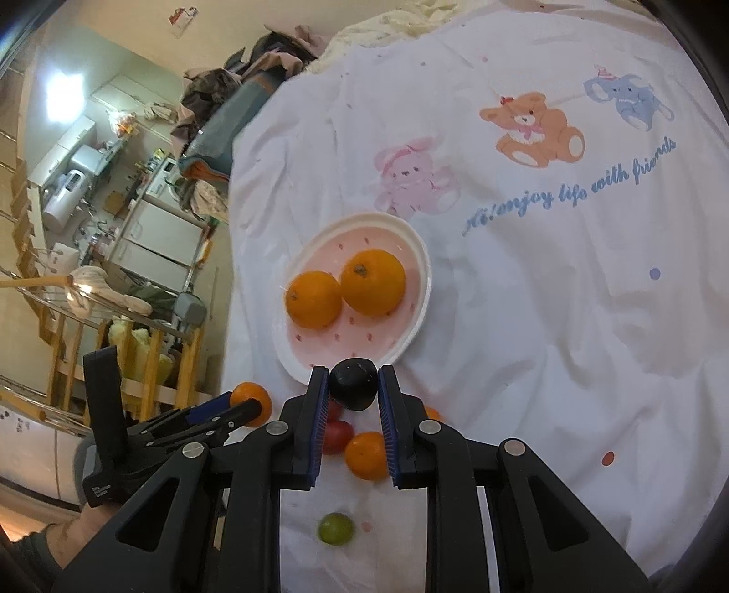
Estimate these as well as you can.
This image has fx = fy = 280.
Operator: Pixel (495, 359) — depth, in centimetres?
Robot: Estimated at 18.8 centimetres.
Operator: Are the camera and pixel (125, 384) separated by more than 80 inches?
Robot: nope
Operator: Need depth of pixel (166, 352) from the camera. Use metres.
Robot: Roughly 1.765 metres.
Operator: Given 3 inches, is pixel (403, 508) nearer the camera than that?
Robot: nope
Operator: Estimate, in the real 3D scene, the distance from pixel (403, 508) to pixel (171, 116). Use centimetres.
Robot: Somewhere around 345.3 centimetres.
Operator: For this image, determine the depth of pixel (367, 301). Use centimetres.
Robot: I'd estimate 25.1 centimetres.
